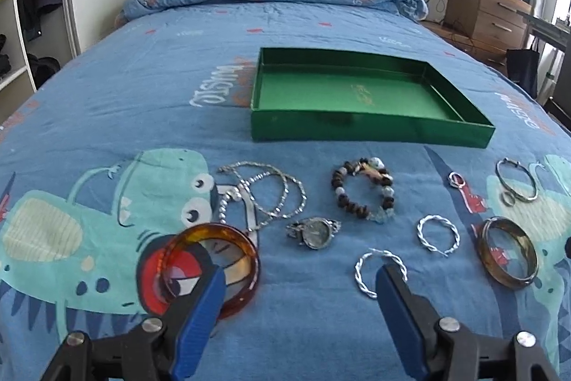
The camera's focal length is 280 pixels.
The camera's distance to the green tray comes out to 36.1 centimeters.
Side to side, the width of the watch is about 2.5 centimeters.
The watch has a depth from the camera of 21.6 centimeters.
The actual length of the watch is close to 3.6 centimeters.
